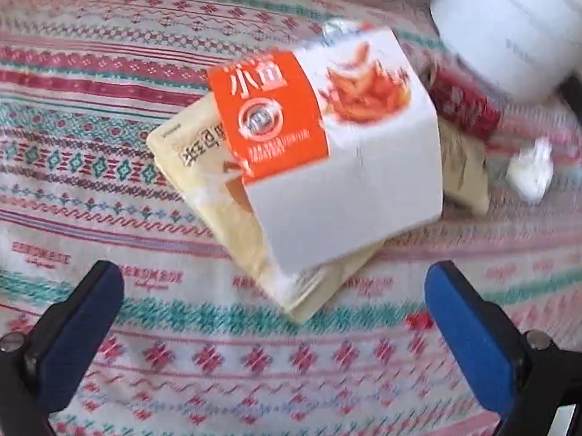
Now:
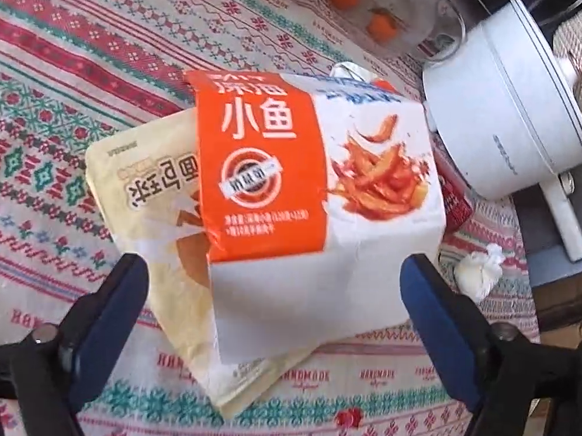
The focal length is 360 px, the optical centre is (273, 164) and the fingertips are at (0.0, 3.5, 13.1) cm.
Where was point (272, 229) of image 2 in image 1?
[284, 150]
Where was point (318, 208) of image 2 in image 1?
[316, 127]
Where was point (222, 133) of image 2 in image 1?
[233, 97]
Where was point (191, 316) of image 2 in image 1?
[251, 238]
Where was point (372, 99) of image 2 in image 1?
[345, 39]
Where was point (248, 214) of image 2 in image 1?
[264, 144]
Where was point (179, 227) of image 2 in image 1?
[225, 173]
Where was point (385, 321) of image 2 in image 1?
[420, 215]
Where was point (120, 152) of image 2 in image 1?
[170, 133]
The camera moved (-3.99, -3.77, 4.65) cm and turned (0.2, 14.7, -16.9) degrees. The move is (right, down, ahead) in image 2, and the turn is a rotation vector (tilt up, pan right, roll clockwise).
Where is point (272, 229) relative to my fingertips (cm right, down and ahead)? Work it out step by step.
Match in image 1: (284, 150)
Lens distortion: small
With the camera's turn undone = (284, 150) rotated by (-0.2, -14.7, 16.9) degrees = (195, 141)
Shift in y = 141 - 229 = -88 px
Pixels from centre = 141 - 164 = -23 px
Depth = (focal length · move down - pixels from centre · move ahead) / shift = (360 · (-3.77) - (-23) · 4.65) / (-88) = (-1357.2 - (-106.95)) / (-88) = -1250.25 / (-88) = 14.2 cm
Right of the camera = (x - centre x) · depth / focal length = (272 - 273) · 14.2 / 360 = 0.0 cm
Down from the camera = (y - centre y) · depth / focal length = (229 - 164) · 14.2 / 360 = 2.6 cm
Offset = (right, down, depth) - fingertips = (0.0, 2.6, 14.2) - (0.0, 3.5, 13.1) = (0.0, -0.9, 1.1) cm
Between the fingers? maybe
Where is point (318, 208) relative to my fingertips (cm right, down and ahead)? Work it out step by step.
Match in image 1: (316, 127)
Lens distortion: small
With the camera's turn undone = (316, 127) rotated by (-0.2, -14.7, 16.9) degrees = (233, 129)
Shift in x = 233 - 318 = -85 px
Pixels from centre = 233 - 273 = -40 px
Depth = (focal length · move right - pixels from centre · move ahead) / shift = (360 · (-3.99) - (-40) · 4.65) / (-85) = (-1436.4 - (-186)) / (-85) = -1250.4 / (-85) = 14.7 cm
Right of the camera = (x - centre x) · depth / focal length = (318 - 273) · 14.7 / 360 = 1.8 cm
Down from the camera = (y - centre y) · depth / focal length = (208 - 164) · 14.7 / 360 = 1.8 cm
Offset = (right, down, depth) - fingertips = (1.8, 1.8, 14.7) - (0.0, 3.5, 13.1) = (1.8, -1.7, 1.6) cm
Between the fingers? no
